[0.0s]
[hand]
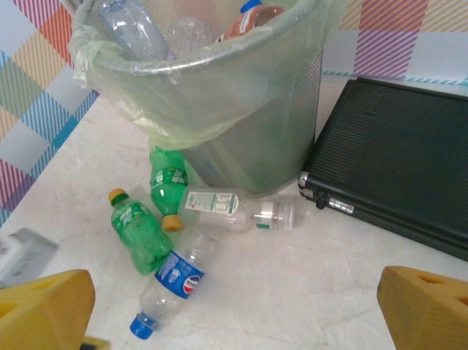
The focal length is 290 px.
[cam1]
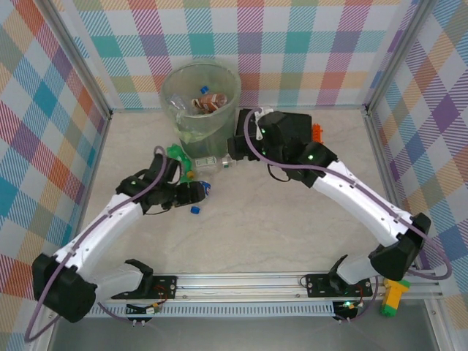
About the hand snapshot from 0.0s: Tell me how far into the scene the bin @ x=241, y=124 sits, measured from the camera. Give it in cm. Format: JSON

{"value_cm": 29.0}

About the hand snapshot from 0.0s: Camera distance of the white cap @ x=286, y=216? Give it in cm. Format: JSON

{"value_cm": 38.0}

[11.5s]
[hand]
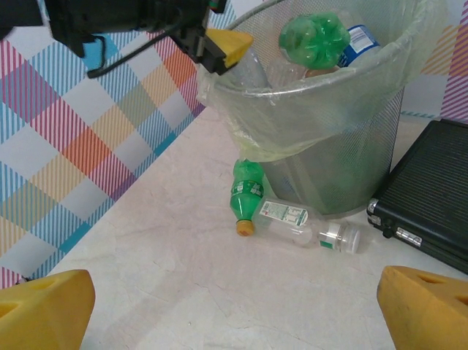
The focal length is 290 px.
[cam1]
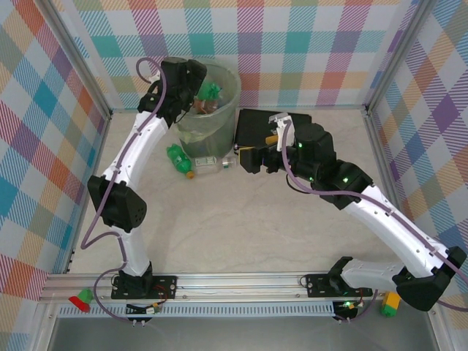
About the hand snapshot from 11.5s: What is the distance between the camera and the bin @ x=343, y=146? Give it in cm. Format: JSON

{"value_cm": 34.8}

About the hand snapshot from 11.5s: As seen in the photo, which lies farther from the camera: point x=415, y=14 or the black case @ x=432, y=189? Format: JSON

{"value": "black case @ x=432, y=189"}

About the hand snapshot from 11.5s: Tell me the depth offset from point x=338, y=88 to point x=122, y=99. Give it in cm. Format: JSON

{"value_cm": 44.8}

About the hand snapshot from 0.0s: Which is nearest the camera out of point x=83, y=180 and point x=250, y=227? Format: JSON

{"value": "point x=250, y=227"}

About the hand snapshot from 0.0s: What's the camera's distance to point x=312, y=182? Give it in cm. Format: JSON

{"value_cm": 37.8}

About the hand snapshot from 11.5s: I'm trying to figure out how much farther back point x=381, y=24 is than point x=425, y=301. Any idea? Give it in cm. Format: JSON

{"value_cm": 32.0}

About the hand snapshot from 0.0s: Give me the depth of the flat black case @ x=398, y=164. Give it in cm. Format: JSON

{"value_cm": 35.8}

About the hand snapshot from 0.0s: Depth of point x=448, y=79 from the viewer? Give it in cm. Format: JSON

{"value_cm": 48.6}

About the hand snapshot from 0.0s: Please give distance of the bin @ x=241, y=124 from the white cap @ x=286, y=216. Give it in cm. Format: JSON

{"value_cm": 15.3}

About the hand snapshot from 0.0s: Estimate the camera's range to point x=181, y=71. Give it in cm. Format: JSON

{"value_cm": 21.3}

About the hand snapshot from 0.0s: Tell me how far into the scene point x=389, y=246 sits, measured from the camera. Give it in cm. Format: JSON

{"value_cm": 37.4}

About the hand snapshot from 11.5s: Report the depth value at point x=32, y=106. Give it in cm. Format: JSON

{"value_cm": 58.3}

